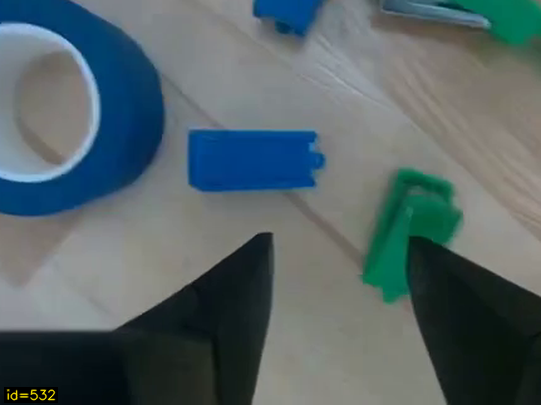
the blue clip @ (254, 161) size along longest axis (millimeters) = 40
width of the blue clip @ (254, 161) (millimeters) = 17
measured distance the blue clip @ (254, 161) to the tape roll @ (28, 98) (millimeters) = 82
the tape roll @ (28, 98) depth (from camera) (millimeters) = 134
